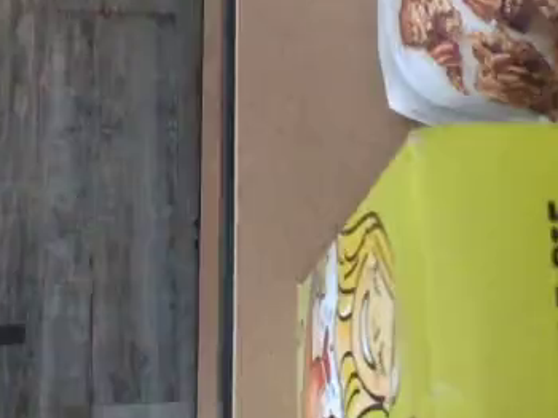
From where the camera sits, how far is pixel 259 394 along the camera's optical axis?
10.80 inches

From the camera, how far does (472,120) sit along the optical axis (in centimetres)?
27.4

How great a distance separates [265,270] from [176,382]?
72.8 centimetres

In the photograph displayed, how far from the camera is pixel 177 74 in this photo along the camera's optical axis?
42.00 inches

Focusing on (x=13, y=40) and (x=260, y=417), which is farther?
(x=13, y=40)

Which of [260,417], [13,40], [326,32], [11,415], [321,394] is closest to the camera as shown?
[321,394]

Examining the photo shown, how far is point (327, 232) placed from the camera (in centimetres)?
28.7

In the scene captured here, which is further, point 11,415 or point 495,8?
point 11,415

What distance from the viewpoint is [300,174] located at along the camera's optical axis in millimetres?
290

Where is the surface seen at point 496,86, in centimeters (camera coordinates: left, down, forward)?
(-5.7, -3.2, 25.1)

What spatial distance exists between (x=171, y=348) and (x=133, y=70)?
307mm

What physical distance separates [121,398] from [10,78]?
14.22 inches

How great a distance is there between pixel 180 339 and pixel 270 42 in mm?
729

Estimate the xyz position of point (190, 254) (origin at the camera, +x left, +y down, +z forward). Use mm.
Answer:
(94, 48, 1019)

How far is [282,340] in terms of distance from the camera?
0.913ft

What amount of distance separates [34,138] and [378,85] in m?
0.789

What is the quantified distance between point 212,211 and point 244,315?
68.4 cm

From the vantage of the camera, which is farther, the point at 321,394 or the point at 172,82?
the point at 172,82

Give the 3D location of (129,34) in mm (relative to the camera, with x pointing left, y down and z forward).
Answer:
(166, -194, 1072)

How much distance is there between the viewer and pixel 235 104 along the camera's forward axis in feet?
0.967

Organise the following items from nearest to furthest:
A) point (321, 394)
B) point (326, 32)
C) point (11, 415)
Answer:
1. point (321, 394)
2. point (326, 32)
3. point (11, 415)

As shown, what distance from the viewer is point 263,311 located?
28.0cm

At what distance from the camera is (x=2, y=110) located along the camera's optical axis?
103.6cm
